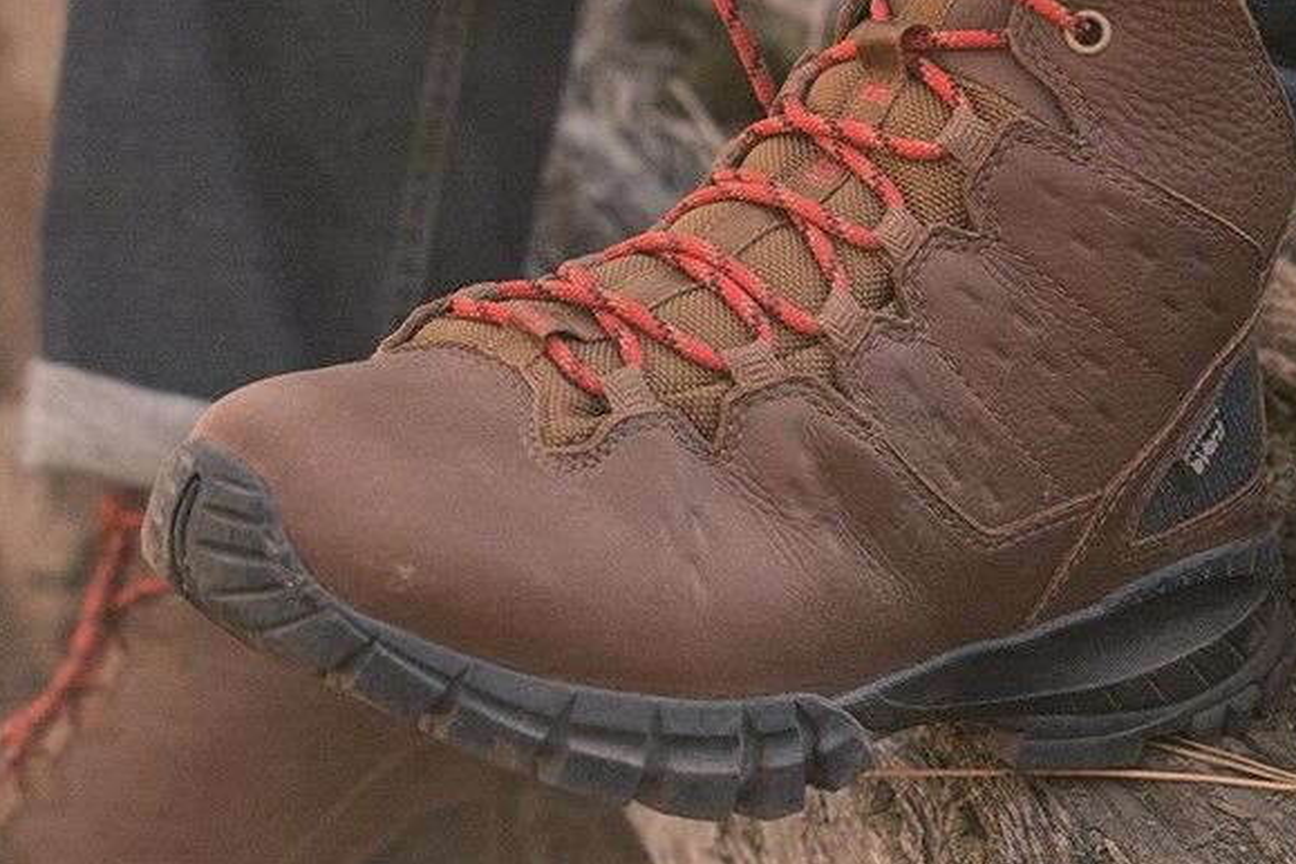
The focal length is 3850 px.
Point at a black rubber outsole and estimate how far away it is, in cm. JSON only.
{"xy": [744, 742], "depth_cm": 96.3}
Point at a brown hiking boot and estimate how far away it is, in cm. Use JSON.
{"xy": [853, 370], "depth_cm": 99.3}
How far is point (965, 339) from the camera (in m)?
0.992
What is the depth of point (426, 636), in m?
0.965
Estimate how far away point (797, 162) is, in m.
1.036
